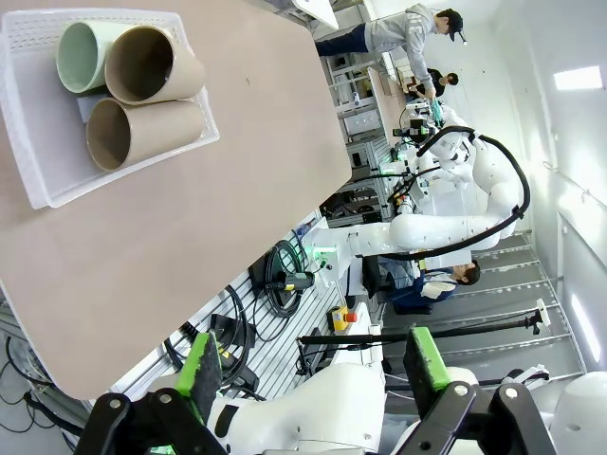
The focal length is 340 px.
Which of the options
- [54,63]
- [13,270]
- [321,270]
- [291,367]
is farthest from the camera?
[321,270]

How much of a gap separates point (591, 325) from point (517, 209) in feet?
10.642

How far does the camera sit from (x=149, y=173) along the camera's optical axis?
44.7 cm

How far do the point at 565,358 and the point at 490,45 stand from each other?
4.295m

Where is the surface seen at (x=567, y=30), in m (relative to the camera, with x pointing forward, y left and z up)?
(2.104, -2.484, 1.891)

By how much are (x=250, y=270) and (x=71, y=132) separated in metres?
0.601

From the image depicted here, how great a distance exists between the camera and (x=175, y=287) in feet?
1.530

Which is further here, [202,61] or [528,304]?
[528,304]

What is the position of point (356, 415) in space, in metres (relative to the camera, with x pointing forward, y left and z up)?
(0.404, -0.069, -0.242)

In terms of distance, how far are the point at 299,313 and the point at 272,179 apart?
1.654ft

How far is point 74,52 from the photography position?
0.312m

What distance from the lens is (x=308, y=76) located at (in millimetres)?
1028

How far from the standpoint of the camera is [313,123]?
1010 millimetres

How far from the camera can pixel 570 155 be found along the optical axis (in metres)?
2.824

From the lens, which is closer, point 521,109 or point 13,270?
point 13,270

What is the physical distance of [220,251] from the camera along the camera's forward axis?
56.8 cm

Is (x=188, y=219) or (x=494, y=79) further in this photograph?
(x=494, y=79)

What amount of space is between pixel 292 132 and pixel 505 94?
470.9 cm

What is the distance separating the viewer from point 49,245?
0.303m

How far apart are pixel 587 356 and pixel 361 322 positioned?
342.5 cm

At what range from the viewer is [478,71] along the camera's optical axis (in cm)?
416.7

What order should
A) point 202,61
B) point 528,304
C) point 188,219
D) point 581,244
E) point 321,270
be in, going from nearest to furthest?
point 188,219 → point 202,61 → point 321,270 → point 581,244 → point 528,304

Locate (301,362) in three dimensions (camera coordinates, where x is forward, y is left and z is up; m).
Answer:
(1.002, 0.007, -0.401)
